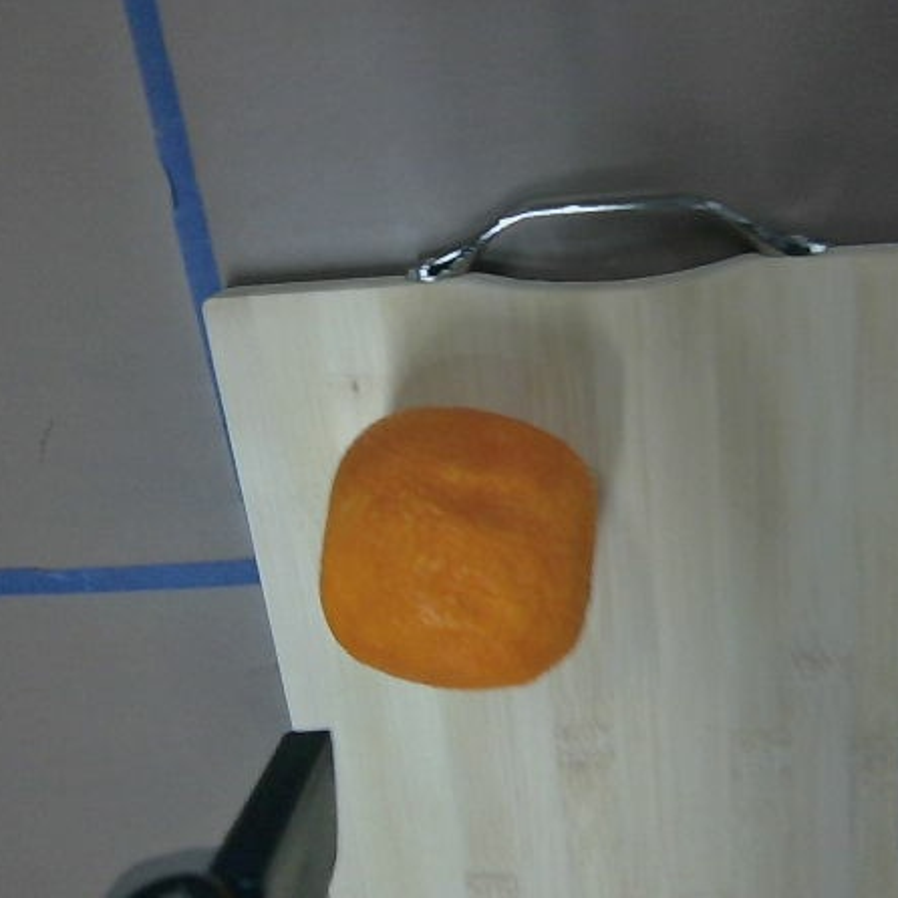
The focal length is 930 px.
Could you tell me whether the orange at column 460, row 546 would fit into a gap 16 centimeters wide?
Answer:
Yes
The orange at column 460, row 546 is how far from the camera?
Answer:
0.213 meters
